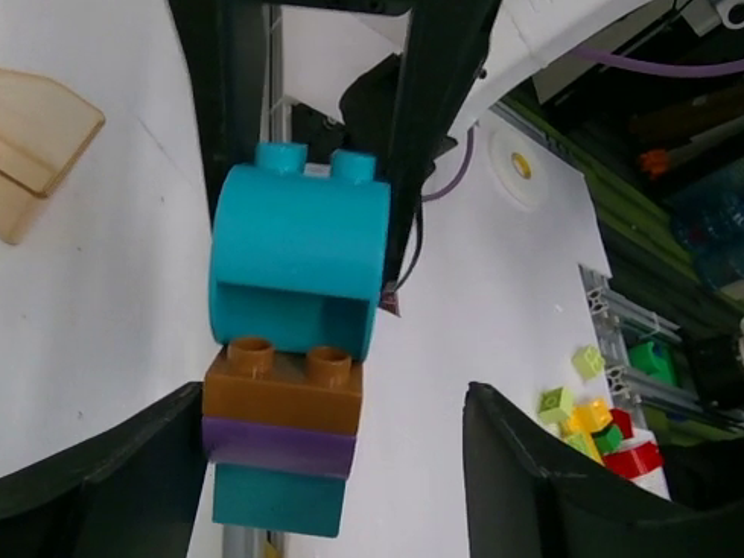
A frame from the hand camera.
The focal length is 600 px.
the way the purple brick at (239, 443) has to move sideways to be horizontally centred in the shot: right.
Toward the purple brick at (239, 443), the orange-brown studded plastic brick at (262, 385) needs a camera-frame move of 0.6 cm to the left, 1.3 cm down and 0.6 cm forward.
